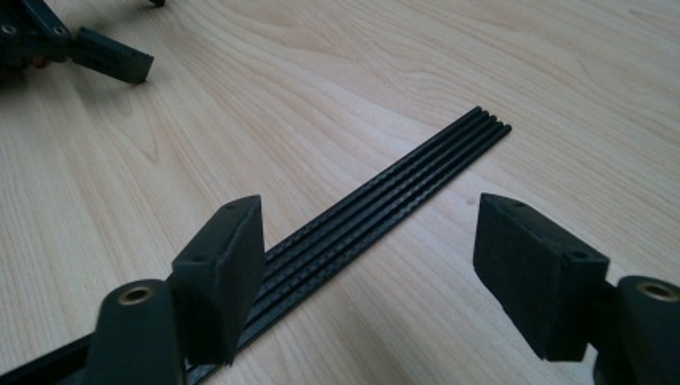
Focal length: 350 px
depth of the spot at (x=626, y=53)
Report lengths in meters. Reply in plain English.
The spot at (x=626, y=53) sits 0.205 meters from the camera.

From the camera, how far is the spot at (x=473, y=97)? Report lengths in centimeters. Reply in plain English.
Along the camera's viewing axis, the spot at (x=473, y=97) is 19.9 centimeters out.

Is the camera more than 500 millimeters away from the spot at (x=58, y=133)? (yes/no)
no

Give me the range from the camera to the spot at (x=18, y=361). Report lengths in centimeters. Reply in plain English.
In camera coordinates, the spot at (x=18, y=361) has a depth of 14.6 centimeters.

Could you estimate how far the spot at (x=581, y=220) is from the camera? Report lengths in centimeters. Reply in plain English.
The z-distance from the camera to the spot at (x=581, y=220) is 15.5 centimeters.

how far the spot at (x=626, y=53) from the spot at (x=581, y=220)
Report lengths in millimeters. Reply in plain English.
As the crow flies, the spot at (x=626, y=53) to the spot at (x=581, y=220) is 124 millimeters.

